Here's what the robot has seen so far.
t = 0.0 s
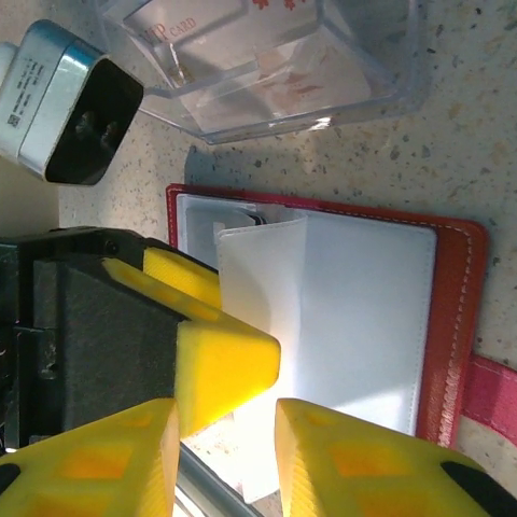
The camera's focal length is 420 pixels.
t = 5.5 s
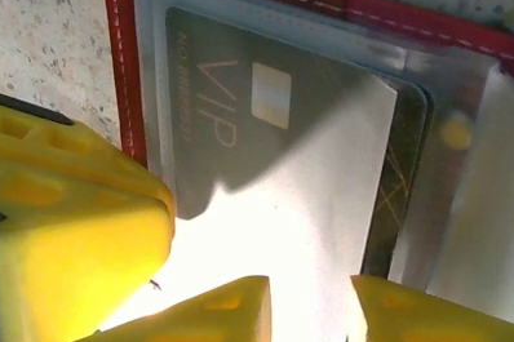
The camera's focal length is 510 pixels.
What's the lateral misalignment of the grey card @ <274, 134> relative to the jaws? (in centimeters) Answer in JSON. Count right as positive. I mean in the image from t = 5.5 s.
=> {"right_cm": -0.7}
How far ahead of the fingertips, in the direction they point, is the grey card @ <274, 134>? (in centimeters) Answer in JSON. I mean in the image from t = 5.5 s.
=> {"estimate_cm": 1.8}
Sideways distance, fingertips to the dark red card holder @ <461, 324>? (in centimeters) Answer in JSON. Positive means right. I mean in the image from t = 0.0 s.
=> {"right_cm": 6.8}
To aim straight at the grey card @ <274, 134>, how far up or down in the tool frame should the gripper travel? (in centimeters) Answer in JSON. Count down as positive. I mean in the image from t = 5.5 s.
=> {"down_cm": -2.5}
